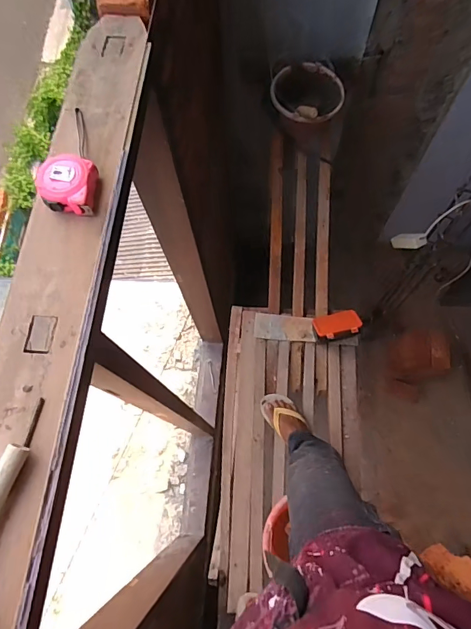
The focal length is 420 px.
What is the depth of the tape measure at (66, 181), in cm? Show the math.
Edge pixels: (34, 184), (99, 184)
Actual size ≈ 9.8 cm
Size in pixels = 99 - 34 = 65 px
Distance from the camera = focal length * actual size / size in pixels = 420 * 9.8 / 65 = 63.3 cm
